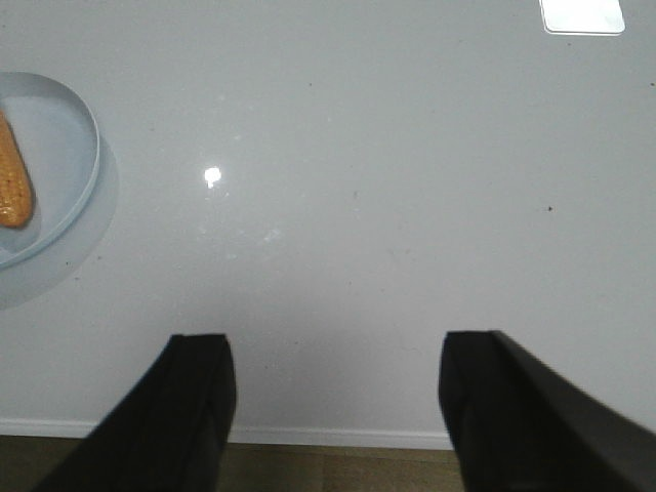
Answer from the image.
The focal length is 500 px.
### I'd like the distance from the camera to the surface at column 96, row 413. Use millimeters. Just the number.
334

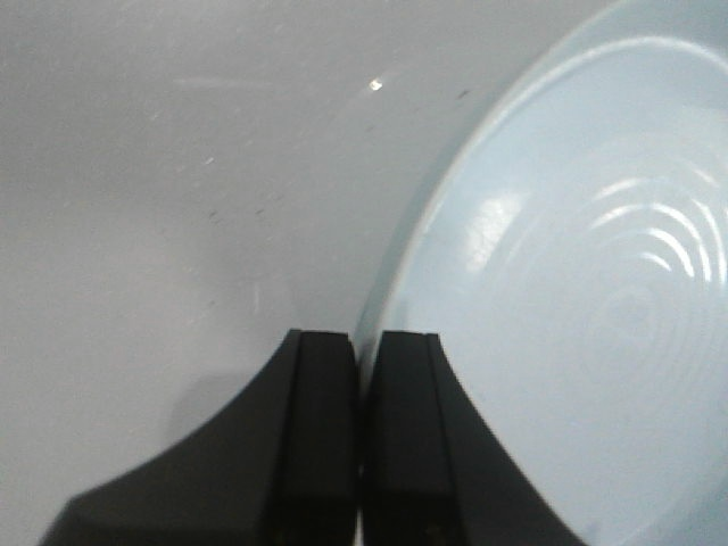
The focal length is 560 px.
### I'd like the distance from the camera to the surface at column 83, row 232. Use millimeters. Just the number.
170

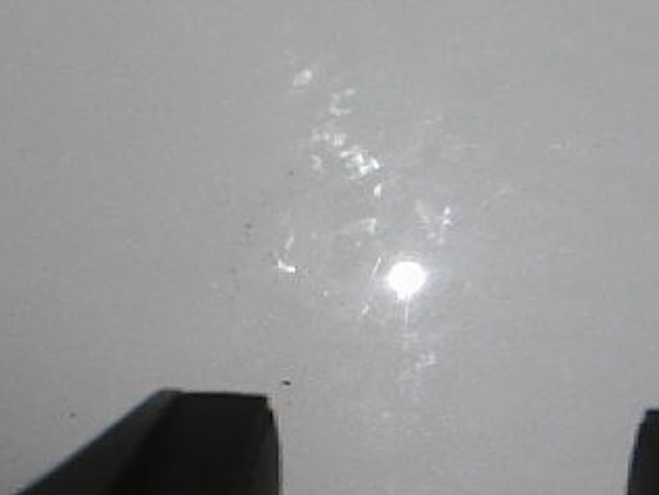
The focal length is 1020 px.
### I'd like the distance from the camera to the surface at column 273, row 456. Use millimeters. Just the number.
115

